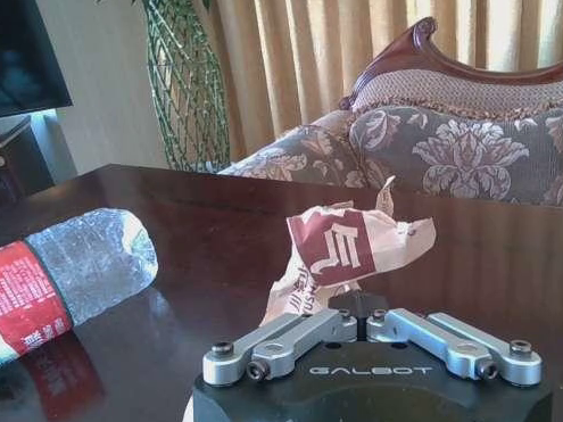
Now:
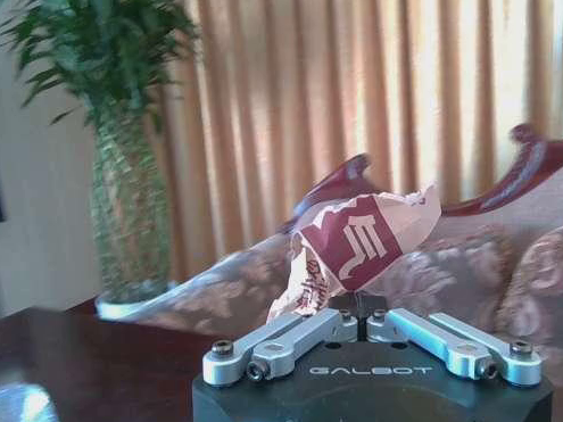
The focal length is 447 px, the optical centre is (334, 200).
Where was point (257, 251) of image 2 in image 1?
[318, 126]
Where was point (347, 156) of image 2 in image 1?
[410, 23]
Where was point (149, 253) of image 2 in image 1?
[209, 133]
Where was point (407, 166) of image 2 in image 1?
[477, 33]
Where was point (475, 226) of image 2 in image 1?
[558, 93]
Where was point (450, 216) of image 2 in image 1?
[528, 85]
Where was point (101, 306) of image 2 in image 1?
hidden
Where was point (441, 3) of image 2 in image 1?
out of view
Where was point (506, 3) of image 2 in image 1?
out of view
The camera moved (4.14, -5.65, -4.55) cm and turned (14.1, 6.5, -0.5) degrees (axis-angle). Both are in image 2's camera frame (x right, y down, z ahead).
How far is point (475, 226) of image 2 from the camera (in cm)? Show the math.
Same point in image 1: (558, 93)
Lens distortion: small
With the camera's turn undone = (558, 93) rotated by (-14.1, -6.5, 0.5) degrees = (493, 209)
Shift in x = 493 - 475 = 18 px
Pixels from centre = 493 - 334 = 159 px
Depth = (focal length * move right - pixels from centre * move ahead) / shift = (447 * 4.14 - 159 * (-4.55)) / 18 = (1850.58 - (-723.45)) / 18 = 2574.03 / 18 = 143.0 cm
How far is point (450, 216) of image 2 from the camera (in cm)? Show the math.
Same point in image 1: (528, 85)
Lens distortion: small
With the camera's turn undone = (528, 85) rotated by (-14.1, -6.5, 0.5) degrees = (466, 201)
Shift in x = 466 - 450 = 16 px
Pixels from centre = 466 - 334 = 132 px
Depth = (focal length * move right - pixels from centre * move ahead) / shift = (447 * 4.14 - 132 * (-4.55)) / 16 = (1850.58 - (-600.6)) / 16 = 2451.18 / 16 = 153.2 cm
